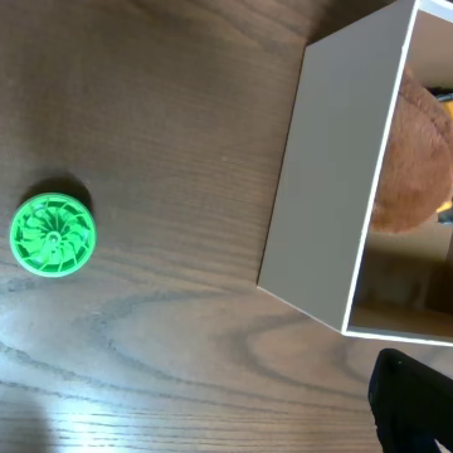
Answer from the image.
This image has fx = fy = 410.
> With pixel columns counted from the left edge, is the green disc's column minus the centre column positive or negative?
negative
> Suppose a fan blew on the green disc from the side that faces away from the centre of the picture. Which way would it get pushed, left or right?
right
